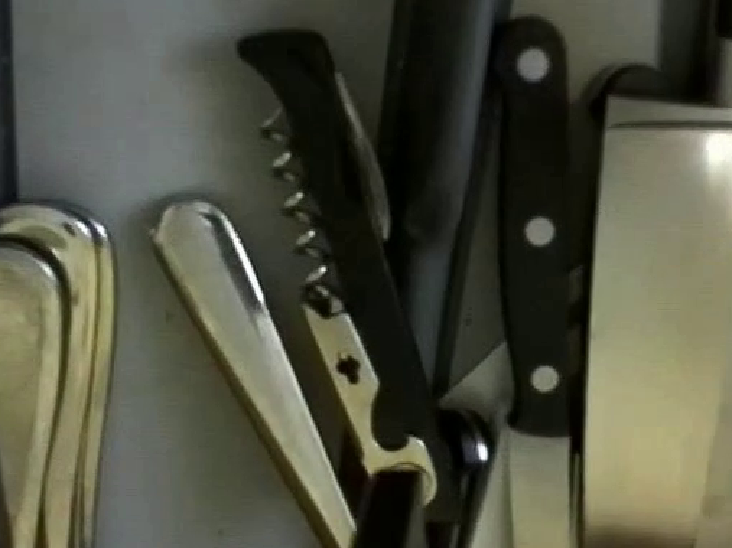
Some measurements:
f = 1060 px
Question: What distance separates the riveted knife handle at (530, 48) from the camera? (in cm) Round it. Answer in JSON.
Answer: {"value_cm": 24}

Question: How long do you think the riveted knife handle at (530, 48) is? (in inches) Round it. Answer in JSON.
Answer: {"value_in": 4}

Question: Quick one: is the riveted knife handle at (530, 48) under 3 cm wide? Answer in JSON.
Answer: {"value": true}

